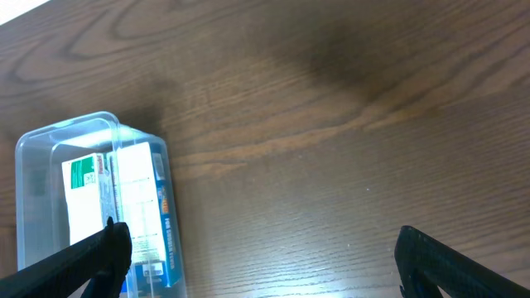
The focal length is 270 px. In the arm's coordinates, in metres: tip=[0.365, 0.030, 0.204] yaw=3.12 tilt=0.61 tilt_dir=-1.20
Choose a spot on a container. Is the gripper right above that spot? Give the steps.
Container: pixel (91, 133)
Spot straight below the gripper: (312, 203)
Error right in the image ≈ -0.235 m
Error up in the image ≈ 0.075 m
Image right, in the arm's axes = (cos(yaw), sin(yaw)) = (cos(3.12), sin(3.12)) = (-1.000, 0.022)
Image up, in the arm's axes = (-sin(yaw), cos(yaw)) = (-0.022, -1.000)
Move = error right * image right + error up * image up = -0.235 * (-1.000, 0.022) + 0.075 * (-0.022, -1.000) = (0.233, -0.080) m
Target = tip + move = (0.365, 0.030) + (0.233, -0.080) = (0.598, -0.050) m
Distance to move = sqrt(0.233^2 + (-0.080)^2) = 0.246 m
Lined up (within 0.02 m)? 0.246 >= 0.02, so no
